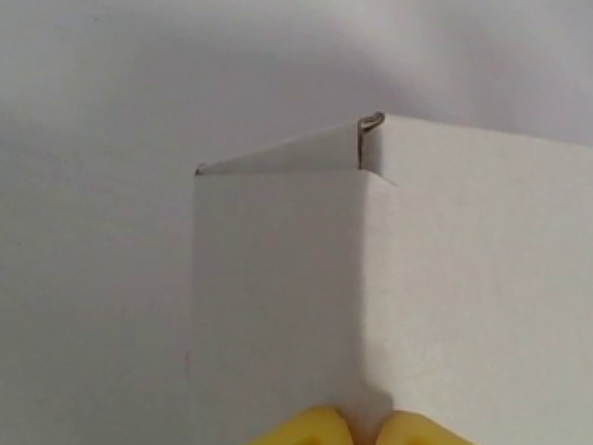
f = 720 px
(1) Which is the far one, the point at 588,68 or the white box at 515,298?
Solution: the point at 588,68
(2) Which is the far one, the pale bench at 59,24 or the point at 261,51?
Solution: the point at 261,51
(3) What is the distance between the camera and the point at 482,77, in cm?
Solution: approx. 35.2 cm
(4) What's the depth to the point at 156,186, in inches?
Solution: approx. 7.0 in
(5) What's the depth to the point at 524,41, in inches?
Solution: approx. 16.3 in
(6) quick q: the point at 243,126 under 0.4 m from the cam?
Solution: yep
